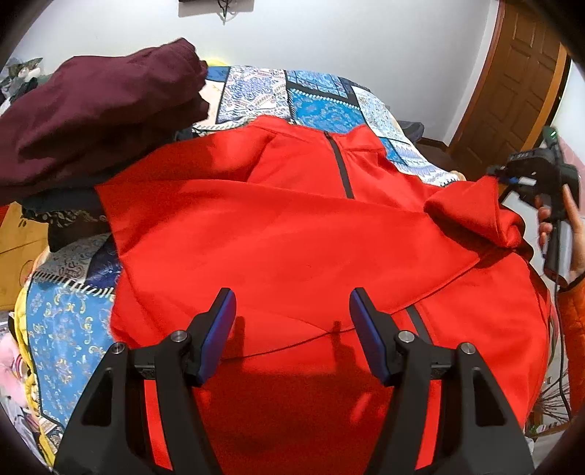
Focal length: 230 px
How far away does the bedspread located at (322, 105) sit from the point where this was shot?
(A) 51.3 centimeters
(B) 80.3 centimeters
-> (A)
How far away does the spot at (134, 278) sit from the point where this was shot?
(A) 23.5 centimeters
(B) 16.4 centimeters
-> (B)
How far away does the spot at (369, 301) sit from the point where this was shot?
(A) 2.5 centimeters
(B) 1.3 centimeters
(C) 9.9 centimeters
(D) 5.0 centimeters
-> (C)
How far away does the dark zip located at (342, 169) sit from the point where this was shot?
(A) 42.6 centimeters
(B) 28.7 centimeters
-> (B)
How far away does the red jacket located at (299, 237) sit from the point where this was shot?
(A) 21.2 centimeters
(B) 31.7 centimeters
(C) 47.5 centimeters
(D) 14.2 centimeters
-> (A)
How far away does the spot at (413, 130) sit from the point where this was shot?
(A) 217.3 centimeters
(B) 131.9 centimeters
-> (B)
